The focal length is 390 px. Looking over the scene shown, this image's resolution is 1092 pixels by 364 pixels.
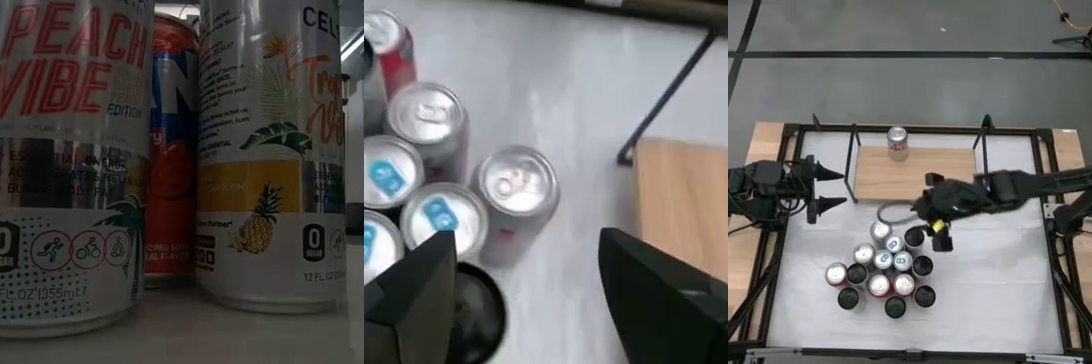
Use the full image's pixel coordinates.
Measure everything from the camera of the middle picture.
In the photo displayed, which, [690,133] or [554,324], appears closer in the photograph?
[554,324]

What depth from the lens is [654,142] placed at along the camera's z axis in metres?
0.426

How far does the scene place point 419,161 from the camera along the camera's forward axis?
0.248 metres

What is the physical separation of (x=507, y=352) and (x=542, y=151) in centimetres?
20.7

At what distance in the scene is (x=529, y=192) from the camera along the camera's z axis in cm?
27.6

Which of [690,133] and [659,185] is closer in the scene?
[659,185]

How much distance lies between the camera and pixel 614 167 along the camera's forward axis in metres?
0.444

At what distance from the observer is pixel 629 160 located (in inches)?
17.50

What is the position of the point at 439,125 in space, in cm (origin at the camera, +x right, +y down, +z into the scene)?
(-7.6, -4.0, 27.5)

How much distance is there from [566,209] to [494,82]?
0.569ft

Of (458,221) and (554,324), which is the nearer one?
(458,221)

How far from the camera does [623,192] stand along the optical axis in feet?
1.423

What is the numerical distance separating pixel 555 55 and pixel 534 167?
26.0 centimetres

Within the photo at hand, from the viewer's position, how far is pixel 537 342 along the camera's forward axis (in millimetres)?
346

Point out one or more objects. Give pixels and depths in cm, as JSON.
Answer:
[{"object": "black-topped can", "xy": [467, 314], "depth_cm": 20.3}]

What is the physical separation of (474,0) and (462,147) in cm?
30.5

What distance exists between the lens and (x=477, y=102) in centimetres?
44.1

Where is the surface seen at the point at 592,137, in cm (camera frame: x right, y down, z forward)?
(5.1, -5.0, 45.6)
